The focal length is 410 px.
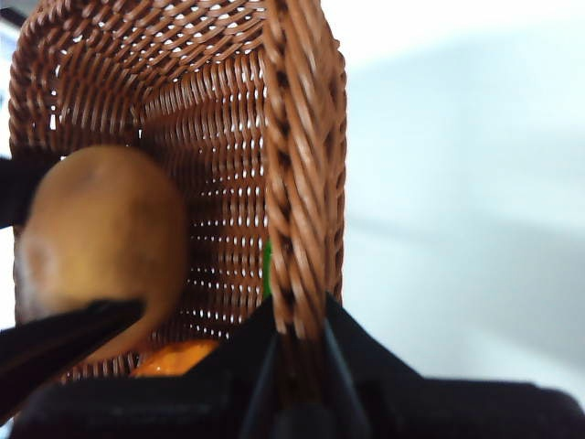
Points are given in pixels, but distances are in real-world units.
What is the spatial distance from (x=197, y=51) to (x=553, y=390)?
0.706ft

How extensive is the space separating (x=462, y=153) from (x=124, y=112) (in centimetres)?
21.4

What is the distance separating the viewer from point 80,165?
192 mm

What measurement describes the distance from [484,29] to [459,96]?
0.159ft

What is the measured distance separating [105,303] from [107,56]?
13.7 cm

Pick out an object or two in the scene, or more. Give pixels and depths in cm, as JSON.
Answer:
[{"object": "potato", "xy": [101, 238], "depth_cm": 18.1}, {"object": "corn", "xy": [175, 358], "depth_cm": 20.3}]

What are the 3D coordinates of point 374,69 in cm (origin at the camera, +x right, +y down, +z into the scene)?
(5.8, -11.6, 32.2)

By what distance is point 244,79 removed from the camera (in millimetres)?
210

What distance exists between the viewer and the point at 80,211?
0.18m

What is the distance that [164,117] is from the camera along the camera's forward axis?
246 mm

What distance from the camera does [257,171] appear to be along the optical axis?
206 millimetres

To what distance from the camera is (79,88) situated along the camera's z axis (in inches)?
9.28

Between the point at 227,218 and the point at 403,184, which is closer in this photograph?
the point at 227,218

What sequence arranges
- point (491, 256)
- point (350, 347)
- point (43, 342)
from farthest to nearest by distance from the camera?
point (491, 256)
point (43, 342)
point (350, 347)

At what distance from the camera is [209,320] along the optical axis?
22.3cm

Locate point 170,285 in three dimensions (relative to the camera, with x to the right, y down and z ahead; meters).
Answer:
(-0.066, 0.035, 0.211)

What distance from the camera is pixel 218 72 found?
22.0 cm

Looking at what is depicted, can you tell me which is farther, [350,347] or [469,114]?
[469,114]
